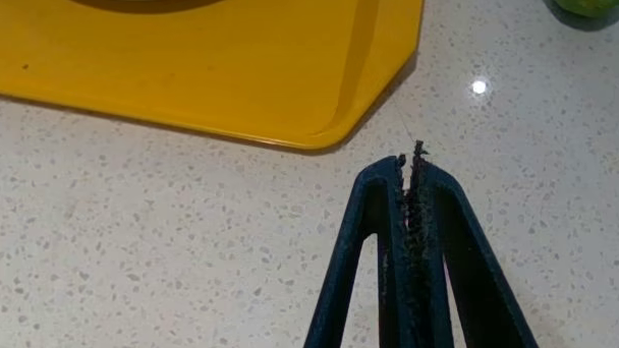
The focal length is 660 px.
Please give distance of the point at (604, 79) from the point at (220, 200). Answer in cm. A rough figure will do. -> About 21 centimetres
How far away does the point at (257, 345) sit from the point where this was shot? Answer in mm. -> About 287 millimetres
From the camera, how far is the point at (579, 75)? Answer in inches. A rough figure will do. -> About 13 inches
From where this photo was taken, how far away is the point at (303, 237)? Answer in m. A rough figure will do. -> About 0.31 metres
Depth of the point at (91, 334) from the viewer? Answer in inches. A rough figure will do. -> About 11 inches
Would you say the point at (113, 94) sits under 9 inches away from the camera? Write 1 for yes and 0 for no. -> 0
